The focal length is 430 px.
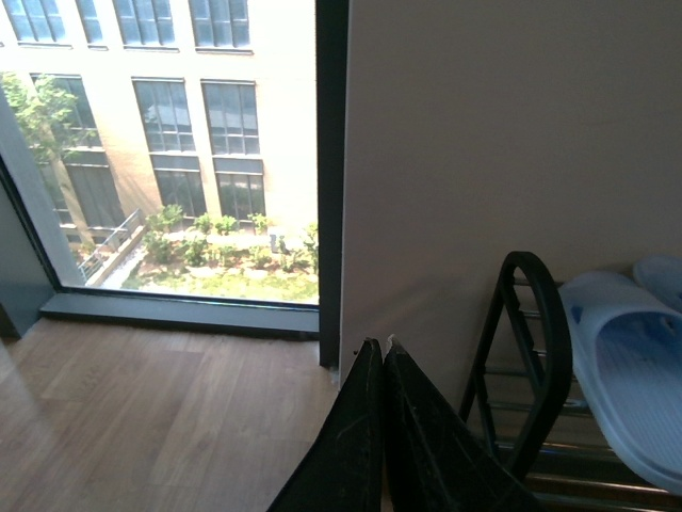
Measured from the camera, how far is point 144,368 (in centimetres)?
99.6

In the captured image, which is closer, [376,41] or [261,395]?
[376,41]

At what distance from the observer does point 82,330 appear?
43.70 inches

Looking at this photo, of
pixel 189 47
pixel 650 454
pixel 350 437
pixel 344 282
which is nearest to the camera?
pixel 350 437

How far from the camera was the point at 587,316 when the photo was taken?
1.293 ft

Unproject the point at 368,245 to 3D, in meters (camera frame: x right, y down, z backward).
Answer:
(0.034, -0.019, -0.521)

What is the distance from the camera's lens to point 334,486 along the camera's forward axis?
0.188 ft

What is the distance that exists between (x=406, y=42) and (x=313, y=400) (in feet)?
2.42

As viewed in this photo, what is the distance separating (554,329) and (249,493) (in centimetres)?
62.8

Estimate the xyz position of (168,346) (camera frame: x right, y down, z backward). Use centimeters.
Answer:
(-42.7, 21.1, -105.8)

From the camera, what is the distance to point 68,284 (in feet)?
3.84

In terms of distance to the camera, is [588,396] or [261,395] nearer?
[588,396]

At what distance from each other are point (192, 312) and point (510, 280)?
876 millimetres

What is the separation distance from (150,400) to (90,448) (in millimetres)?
138

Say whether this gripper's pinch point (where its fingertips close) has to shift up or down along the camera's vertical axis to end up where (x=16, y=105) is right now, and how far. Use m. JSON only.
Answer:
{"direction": "up", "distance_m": 0.348}

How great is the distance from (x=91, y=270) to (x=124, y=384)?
1.177 feet

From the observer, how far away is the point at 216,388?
94.5 centimetres

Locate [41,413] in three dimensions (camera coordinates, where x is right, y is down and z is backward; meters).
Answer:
(-0.635, 0.322, -0.894)

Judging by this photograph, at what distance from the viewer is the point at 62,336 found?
3.576ft

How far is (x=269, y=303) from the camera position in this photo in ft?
3.65

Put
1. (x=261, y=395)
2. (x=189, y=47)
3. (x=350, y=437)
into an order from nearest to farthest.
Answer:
(x=350, y=437)
(x=189, y=47)
(x=261, y=395)

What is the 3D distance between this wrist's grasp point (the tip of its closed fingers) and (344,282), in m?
0.45

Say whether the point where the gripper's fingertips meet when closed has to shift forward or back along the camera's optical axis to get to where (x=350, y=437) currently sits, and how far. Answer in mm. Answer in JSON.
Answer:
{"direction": "back", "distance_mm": 36}

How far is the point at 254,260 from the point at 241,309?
169mm

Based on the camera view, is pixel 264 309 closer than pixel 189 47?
No

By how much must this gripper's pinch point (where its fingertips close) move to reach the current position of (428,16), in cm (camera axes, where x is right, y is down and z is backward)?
(7.1, -24.1, -27.6)

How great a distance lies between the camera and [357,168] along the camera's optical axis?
1.531 ft
